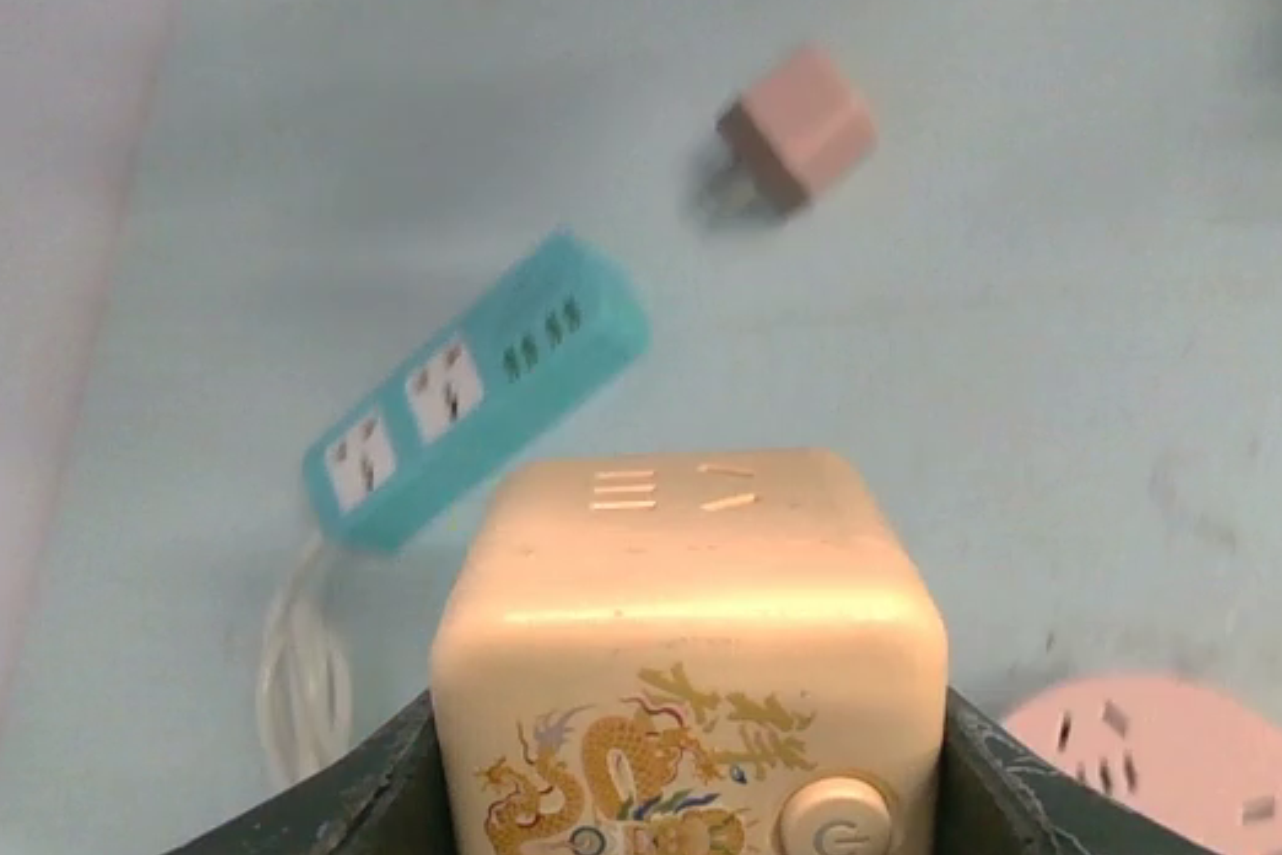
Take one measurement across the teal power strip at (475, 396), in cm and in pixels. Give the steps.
Actual span ≈ 16.3 cm
Endpoints: (323, 525), (621, 274)
Span in pixels = √((621 - 323)² + (525 - 274)²) = 390 px
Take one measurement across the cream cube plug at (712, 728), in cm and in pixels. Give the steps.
Actual span ≈ 5.4 cm
Endpoints: (440, 742), (941, 718)
Span in pixels = √((941 - 440)² + (742 - 718)²) = 502 px
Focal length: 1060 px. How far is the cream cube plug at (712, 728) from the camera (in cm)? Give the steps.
Depth = focal length · actual span / span in pixels = 1060 · 5.4 / 502 = 11.4 cm
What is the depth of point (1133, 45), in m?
0.342
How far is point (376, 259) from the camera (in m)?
0.503
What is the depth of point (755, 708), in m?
0.112
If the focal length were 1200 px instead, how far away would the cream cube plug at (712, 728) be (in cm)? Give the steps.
Depth = focal length · actual span / span in pixels = 1200 · 5.4 / 502 = 12.9 cm
